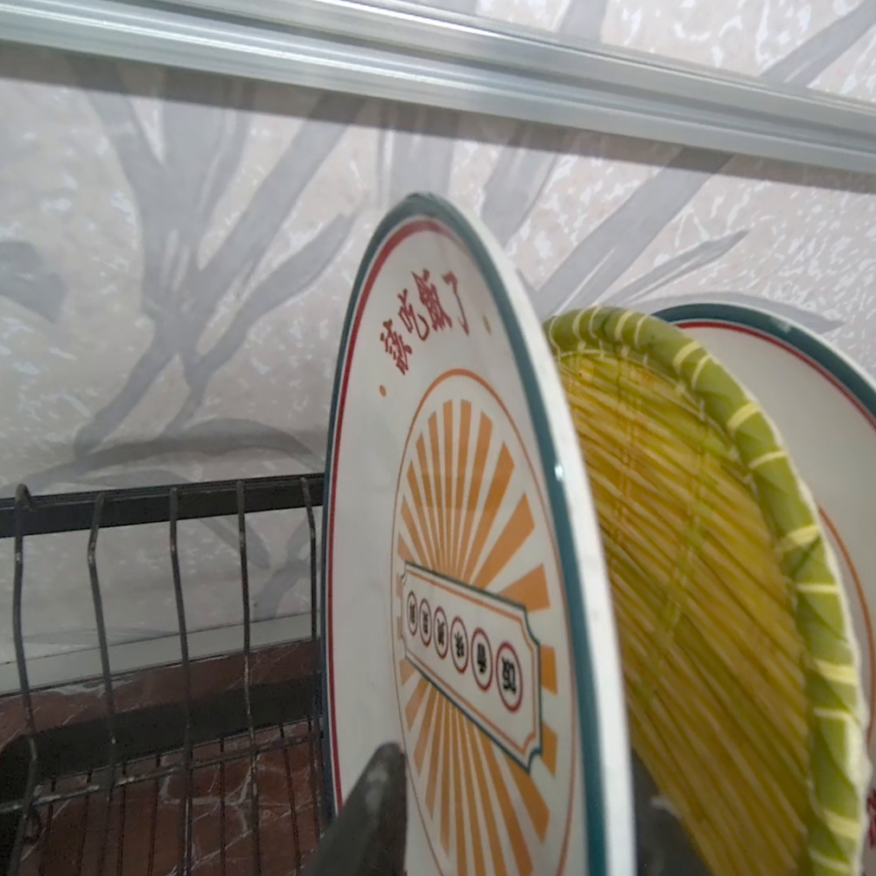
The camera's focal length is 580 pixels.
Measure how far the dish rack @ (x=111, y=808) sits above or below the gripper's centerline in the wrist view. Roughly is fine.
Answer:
Move 257 mm down.
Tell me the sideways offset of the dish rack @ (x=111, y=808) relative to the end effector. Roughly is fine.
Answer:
Estimate: 236 mm to the left.
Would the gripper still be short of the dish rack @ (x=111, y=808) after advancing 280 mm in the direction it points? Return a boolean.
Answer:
false
